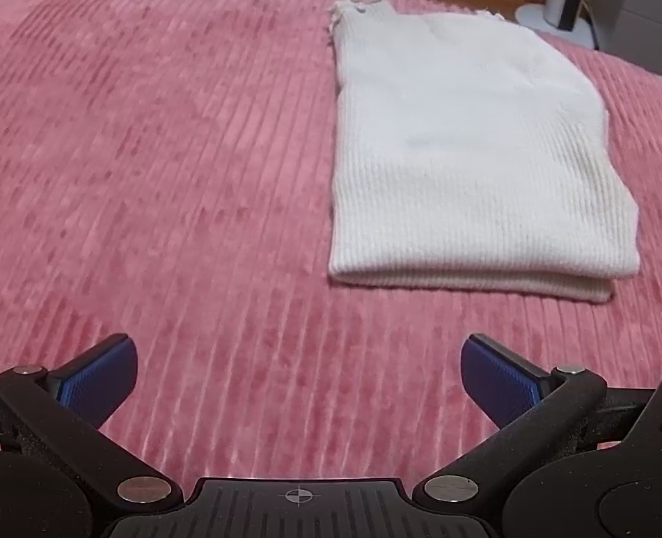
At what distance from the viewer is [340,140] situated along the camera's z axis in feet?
1.128

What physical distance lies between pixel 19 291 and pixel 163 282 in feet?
0.346

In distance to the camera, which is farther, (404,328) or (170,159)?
(170,159)

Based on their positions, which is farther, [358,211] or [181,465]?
[358,211]

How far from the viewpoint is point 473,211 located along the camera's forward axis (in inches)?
11.94

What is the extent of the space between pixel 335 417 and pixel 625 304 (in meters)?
0.208

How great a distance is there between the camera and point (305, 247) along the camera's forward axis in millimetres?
338

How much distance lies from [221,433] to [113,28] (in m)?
0.426

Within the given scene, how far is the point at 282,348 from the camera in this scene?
11.98 inches

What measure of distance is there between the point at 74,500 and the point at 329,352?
248 mm

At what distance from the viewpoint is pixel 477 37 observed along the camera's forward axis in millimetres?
404

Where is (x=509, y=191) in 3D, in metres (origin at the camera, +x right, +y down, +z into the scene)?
(0.110, -0.046, 0.306)

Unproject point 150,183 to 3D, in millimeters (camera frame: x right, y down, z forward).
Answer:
(-132, -62, 364)

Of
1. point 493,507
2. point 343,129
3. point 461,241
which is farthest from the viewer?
point 343,129

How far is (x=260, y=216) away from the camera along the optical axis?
350 mm

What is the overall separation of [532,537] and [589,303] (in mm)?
305

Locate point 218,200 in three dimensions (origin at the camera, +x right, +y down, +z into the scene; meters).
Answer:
(-0.078, -0.047, 0.356)

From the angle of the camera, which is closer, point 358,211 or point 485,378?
point 485,378

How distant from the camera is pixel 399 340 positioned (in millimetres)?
305

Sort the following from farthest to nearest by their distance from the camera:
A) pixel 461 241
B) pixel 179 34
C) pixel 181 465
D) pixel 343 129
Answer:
pixel 179 34, pixel 343 129, pixel 461 241, pixel 181 465

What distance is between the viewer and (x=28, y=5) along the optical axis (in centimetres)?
50.0

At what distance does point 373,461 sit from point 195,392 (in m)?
0.106

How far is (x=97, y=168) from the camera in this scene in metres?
0.373
